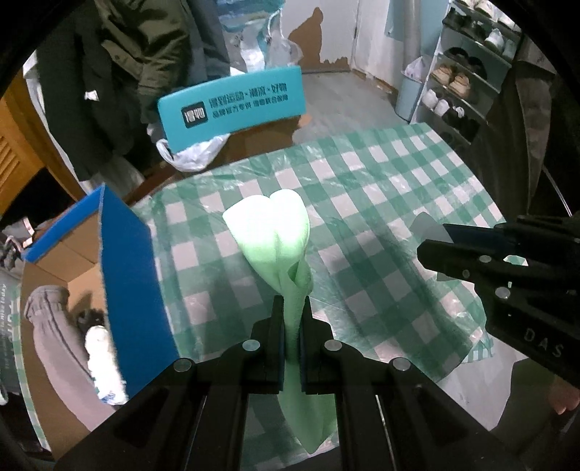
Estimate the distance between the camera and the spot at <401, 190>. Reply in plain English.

I'd estimate 32.9 cm.

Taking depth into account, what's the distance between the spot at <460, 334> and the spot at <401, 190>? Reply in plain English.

Best guess: 24.2 cm.

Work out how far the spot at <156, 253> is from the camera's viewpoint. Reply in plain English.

25.7 cm from the camera.

